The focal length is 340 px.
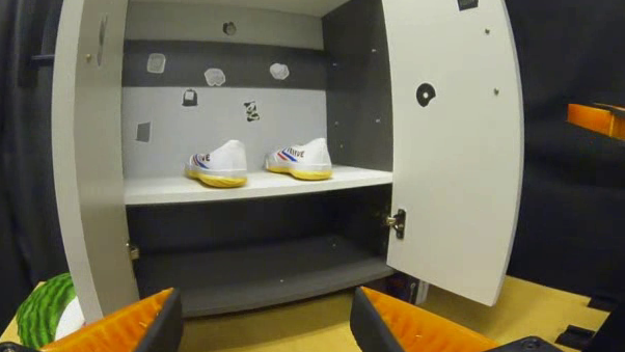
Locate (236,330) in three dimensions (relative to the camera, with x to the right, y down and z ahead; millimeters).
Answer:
(-133, 339, 560)

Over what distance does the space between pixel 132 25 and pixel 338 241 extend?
29.29 inches

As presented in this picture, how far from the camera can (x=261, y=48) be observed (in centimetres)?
75.4

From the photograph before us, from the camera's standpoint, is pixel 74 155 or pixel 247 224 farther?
pixel 247 224

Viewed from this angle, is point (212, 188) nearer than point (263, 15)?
Yes

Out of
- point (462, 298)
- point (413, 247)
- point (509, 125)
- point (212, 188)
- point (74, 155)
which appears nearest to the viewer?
point (74, 155)

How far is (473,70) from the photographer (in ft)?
1.381

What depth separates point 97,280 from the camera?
0.569ft

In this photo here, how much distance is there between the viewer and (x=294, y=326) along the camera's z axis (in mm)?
590

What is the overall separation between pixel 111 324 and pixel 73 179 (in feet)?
0.341

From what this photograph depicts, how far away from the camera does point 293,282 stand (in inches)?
21.28

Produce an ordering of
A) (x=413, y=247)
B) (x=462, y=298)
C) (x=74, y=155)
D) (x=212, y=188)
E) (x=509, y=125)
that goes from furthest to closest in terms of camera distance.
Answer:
(x=462, y=298), (x=413, y=247), (x=212, y=188), (x=509, y=125), (x=74, y=155)

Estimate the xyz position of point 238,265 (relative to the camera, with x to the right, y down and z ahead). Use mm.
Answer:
(-137, 197, 604)

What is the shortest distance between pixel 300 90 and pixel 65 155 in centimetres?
72.2

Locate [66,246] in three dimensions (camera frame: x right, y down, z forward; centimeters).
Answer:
(-14.3, 5.2, 15.4)

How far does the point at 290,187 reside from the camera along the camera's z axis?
1.675 feet

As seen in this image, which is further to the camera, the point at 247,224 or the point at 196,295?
the point at 247,224

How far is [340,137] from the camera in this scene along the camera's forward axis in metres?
0.805

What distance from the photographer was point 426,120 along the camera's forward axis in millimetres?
524

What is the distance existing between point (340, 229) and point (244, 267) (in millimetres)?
292

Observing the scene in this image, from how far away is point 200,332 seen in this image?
53.7cm

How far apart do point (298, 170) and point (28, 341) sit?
55.7 cm

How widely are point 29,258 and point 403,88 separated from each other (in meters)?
1.091
